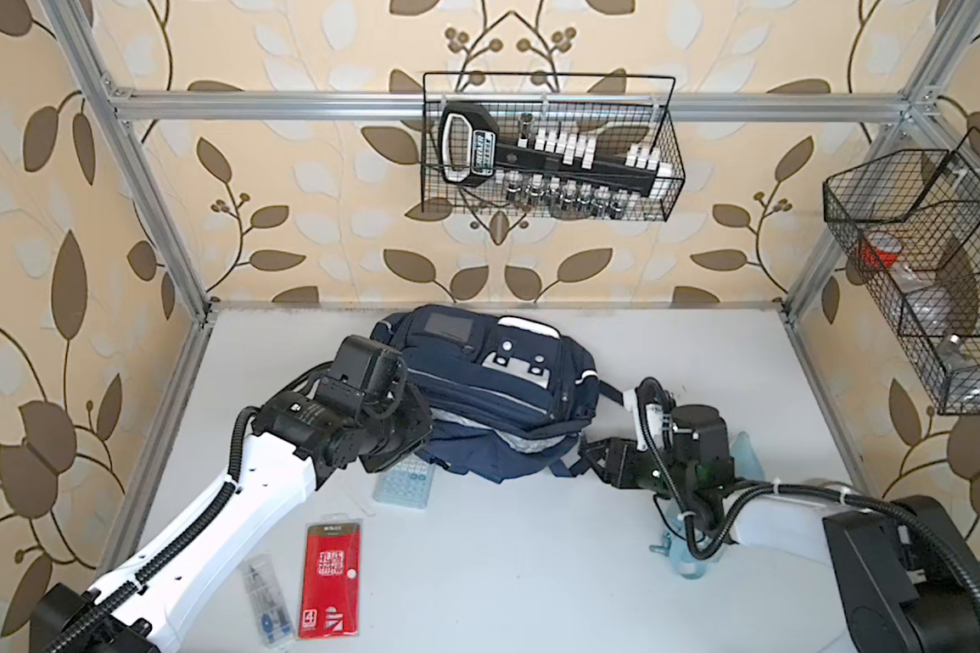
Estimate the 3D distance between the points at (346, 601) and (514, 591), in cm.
23.6
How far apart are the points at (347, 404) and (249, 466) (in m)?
0.118
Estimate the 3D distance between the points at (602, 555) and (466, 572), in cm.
19.9
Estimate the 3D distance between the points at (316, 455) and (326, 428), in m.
0.028
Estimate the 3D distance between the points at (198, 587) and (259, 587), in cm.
46.6
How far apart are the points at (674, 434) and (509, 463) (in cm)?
20.7
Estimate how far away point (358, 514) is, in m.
0.958
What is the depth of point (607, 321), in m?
1.216
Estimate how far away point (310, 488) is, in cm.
54.0
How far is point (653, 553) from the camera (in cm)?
90.8
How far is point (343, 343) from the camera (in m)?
0.611
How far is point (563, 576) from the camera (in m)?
0.895
